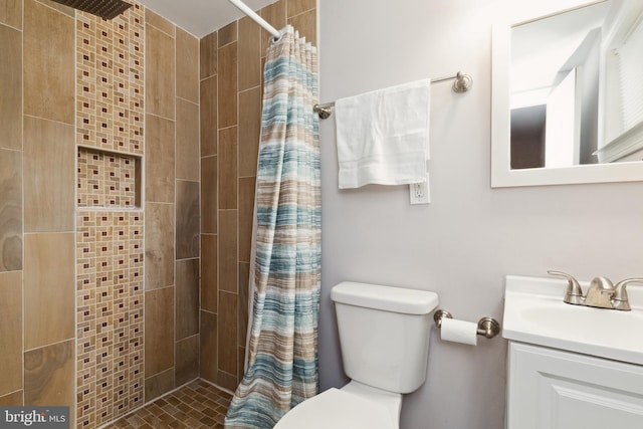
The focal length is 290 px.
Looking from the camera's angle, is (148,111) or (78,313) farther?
(148,111)

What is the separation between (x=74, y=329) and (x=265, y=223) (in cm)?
106

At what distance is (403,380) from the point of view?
1.14 meters

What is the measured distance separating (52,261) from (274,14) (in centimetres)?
169

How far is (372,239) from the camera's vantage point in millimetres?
1358

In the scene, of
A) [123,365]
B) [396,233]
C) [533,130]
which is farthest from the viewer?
[123,365]

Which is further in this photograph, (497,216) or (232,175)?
(232,175)

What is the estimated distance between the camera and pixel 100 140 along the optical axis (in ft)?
4.91

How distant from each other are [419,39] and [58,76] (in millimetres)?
1652

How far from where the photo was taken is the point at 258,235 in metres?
1.38

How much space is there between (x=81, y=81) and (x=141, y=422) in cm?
178

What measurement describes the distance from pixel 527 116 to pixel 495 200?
32 cm

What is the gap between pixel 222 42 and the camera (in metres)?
1.87

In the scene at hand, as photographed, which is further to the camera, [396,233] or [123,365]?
[123,365]

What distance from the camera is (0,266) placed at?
1.18 m

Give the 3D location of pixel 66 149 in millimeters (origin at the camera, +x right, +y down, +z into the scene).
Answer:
(-1208, -310, 1363)

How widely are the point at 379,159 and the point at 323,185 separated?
0.35 meters

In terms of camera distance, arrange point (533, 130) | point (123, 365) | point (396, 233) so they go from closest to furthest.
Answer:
point (533, 130), point (396, 233), point (123, 365)

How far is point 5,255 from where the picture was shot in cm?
119

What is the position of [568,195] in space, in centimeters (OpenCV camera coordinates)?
(85, -7, 99)

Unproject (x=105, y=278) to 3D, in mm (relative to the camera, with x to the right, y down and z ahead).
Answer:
(-1135, 339, 1515)

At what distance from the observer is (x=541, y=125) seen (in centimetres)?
104

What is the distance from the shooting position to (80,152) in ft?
4.85
